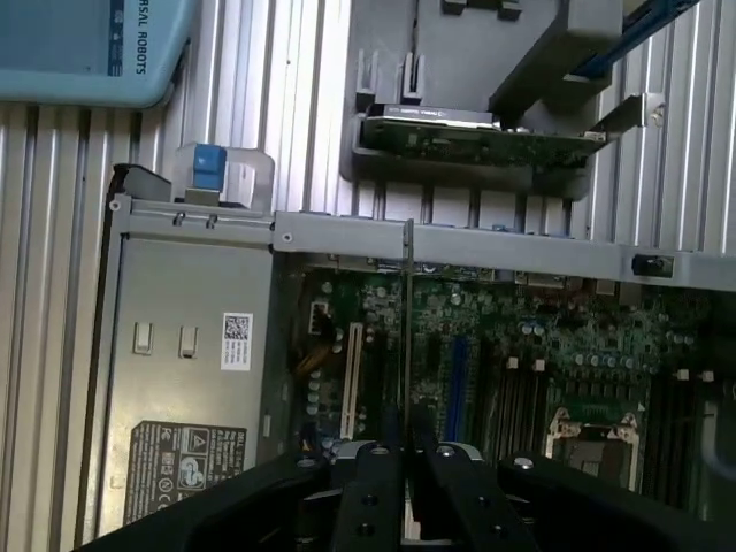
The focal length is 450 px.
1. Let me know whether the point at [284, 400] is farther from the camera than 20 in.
No.
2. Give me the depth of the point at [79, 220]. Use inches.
14.0 in.
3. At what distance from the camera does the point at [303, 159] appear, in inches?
14.5 in.
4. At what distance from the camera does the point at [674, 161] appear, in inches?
15.2 in.
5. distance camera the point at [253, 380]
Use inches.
7.9 in.
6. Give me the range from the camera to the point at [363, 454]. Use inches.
4.2 in.
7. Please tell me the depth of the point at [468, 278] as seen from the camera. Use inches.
13.5 in.
